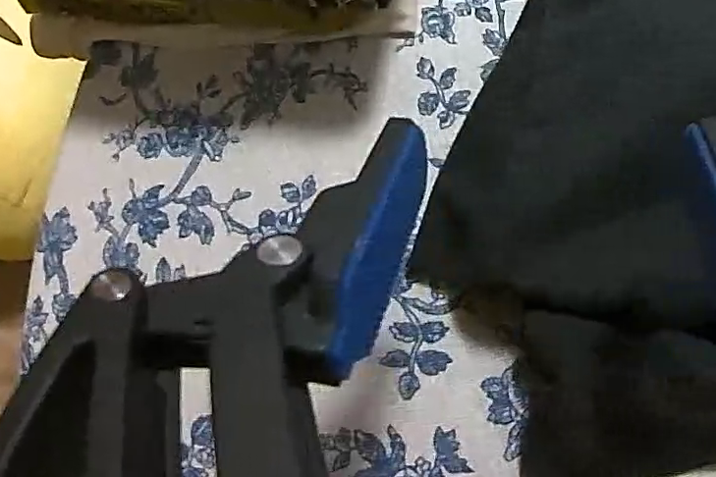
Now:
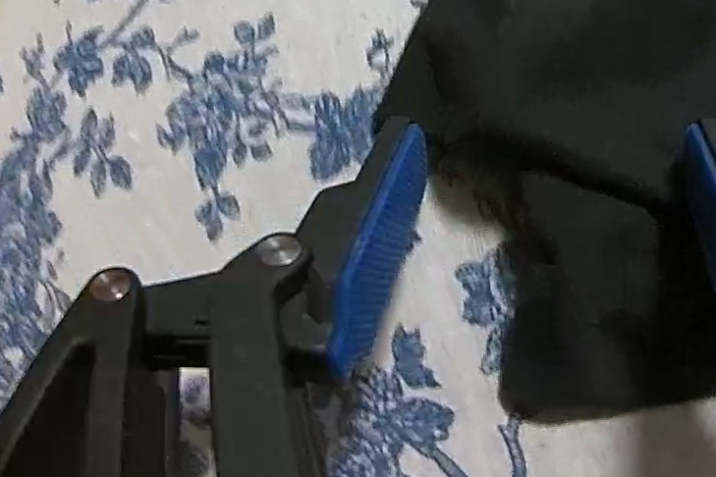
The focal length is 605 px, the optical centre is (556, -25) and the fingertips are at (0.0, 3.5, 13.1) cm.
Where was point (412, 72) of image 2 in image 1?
[433, 227]
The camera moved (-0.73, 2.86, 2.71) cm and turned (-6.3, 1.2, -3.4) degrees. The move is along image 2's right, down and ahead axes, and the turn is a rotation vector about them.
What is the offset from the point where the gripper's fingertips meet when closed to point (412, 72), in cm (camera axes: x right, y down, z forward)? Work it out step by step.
In image 1: (433, 227)
Lens distortion: too large to triangulate
Depth by eye ~ 13.6 cm
Right of the camera = (x - centre x) * depth / focal length = (412 - 556) * 13.6 / 605 = -3.2 cm
Down from the camera = (y - centre y) * depth / focal length = (72 - (-25)) * 13.6 / 605 = 2.2 cm
Offset = (right, down, depth) - fingertips = (-3.2, 2.2, 13.6) - (0.0, 3.5, 13.1) = (-3.2, -1.3, 0.5) cm
Between the fingers? maybe
